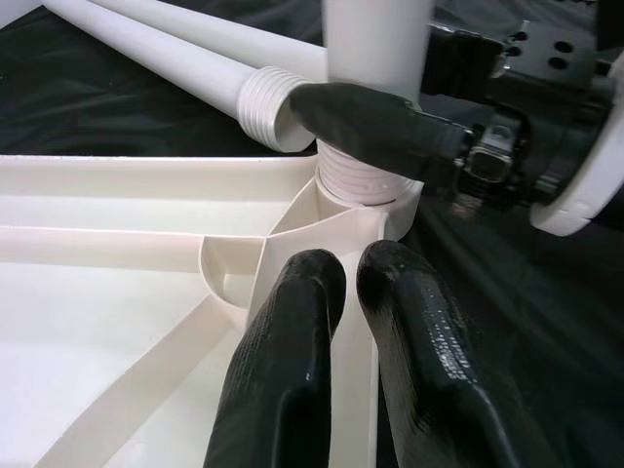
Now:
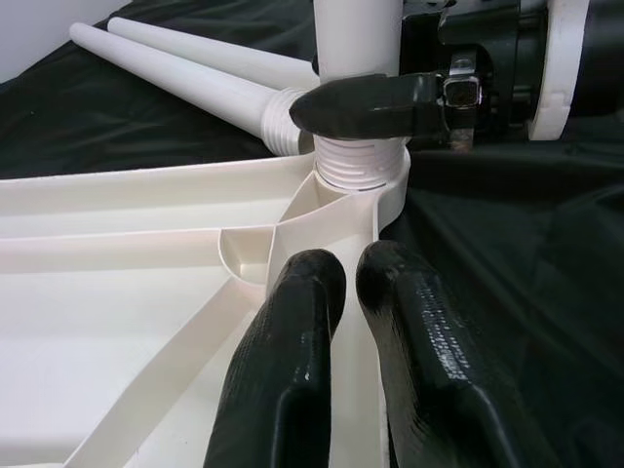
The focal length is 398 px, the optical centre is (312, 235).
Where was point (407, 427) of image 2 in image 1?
on the gripper
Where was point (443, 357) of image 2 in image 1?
on the gripper
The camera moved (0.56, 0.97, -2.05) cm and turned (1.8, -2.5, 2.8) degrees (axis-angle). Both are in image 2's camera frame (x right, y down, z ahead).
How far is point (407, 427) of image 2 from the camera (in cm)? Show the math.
Same point in image 1: it moves with the camera, so can't triangulate
Depth by eye: about 6.3 cm
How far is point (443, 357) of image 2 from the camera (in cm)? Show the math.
Same point in image 1: it moves with the camera, so can't triangulate
Depth by eye: about 5.9 cm
